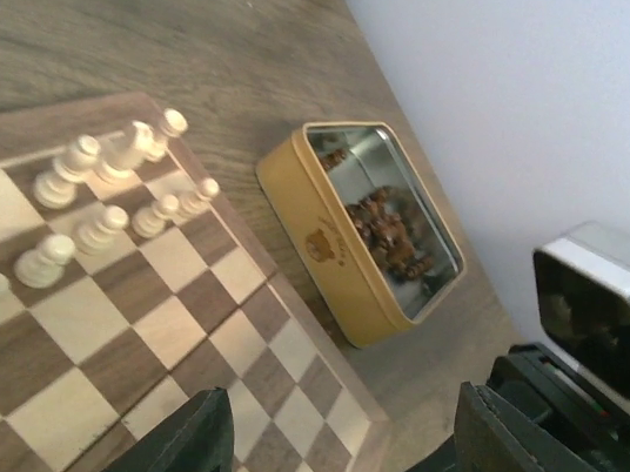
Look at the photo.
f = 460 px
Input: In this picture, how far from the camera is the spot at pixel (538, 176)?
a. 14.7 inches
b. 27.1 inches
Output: b
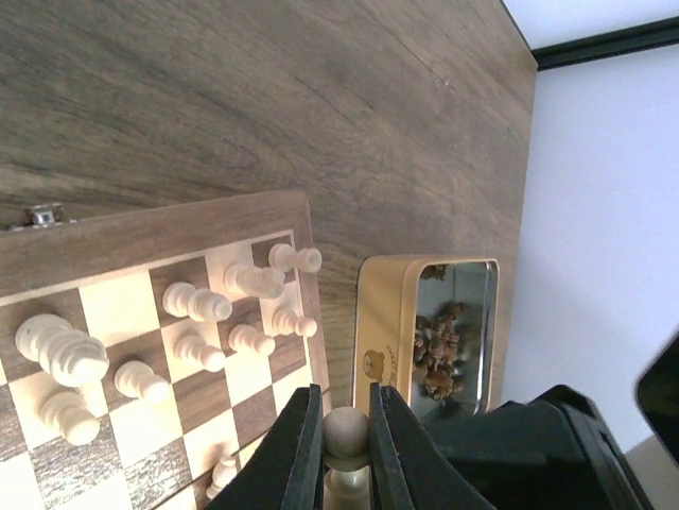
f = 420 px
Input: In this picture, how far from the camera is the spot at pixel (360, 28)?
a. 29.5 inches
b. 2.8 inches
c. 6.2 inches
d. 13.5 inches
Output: d
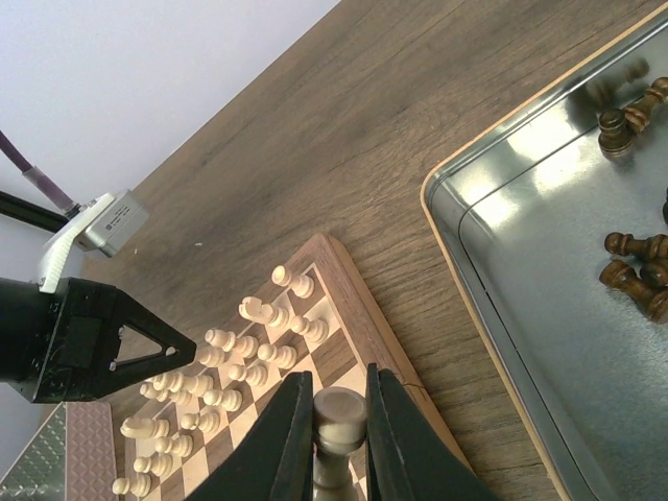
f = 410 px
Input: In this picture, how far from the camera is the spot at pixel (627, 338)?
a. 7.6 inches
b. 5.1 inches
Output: a
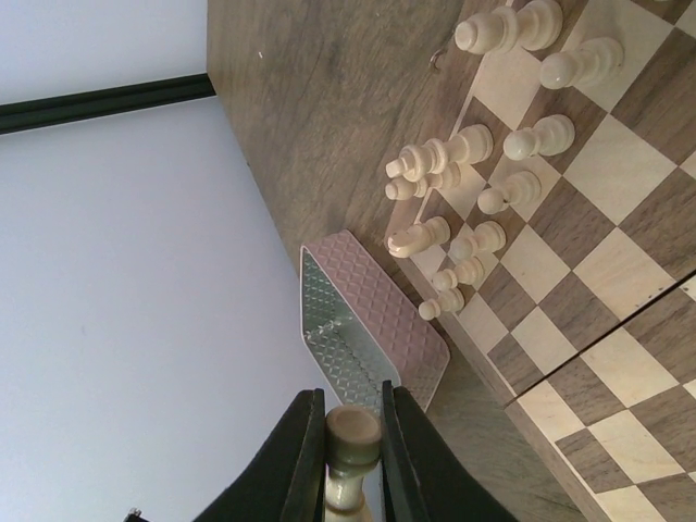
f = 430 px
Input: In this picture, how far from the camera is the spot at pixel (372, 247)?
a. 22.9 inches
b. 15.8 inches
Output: b
